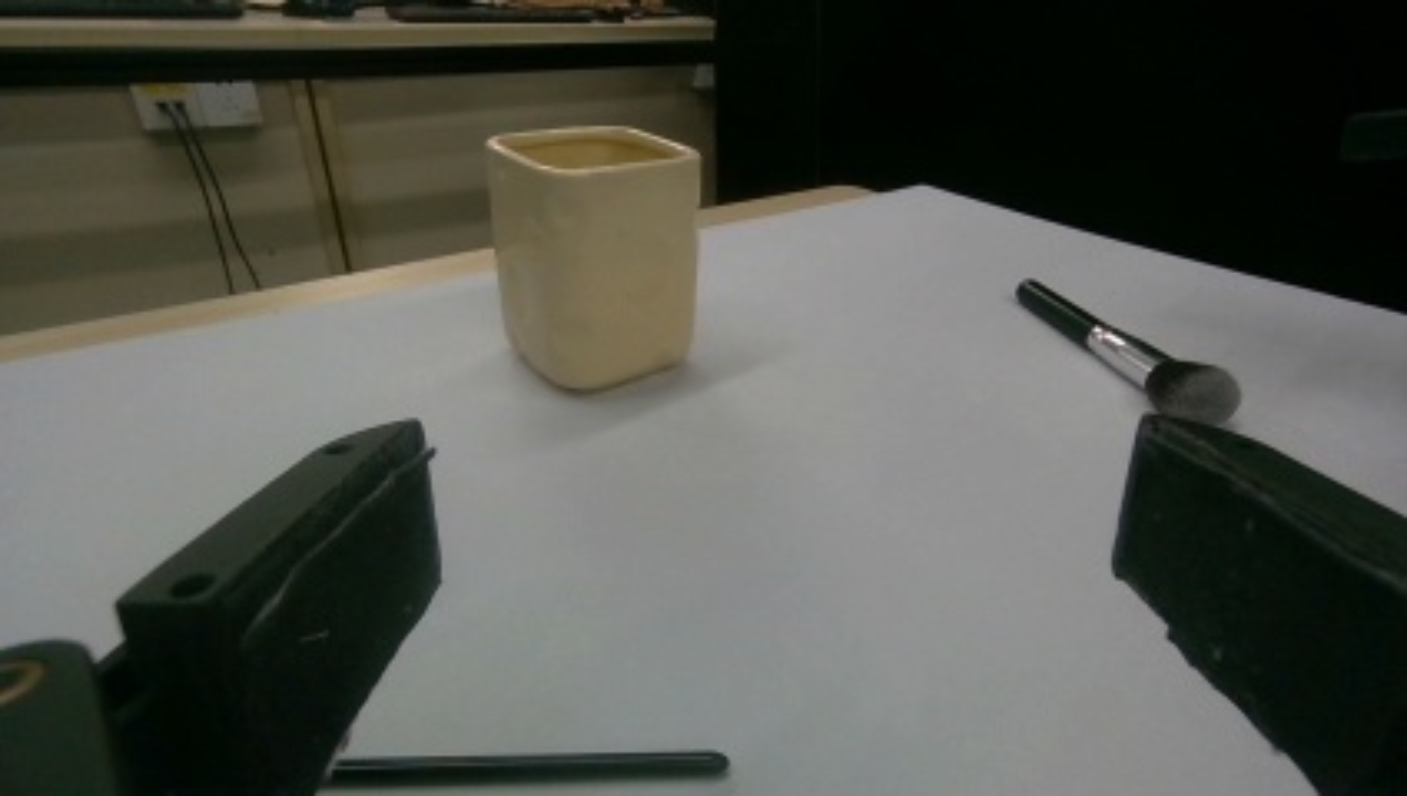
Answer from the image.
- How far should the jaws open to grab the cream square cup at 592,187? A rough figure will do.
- I'd estimate 93 mm.
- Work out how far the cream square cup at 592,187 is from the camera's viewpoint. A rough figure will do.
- Depth: 295 mm.
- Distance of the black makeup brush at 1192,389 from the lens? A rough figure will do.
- The depth is 342 mm.
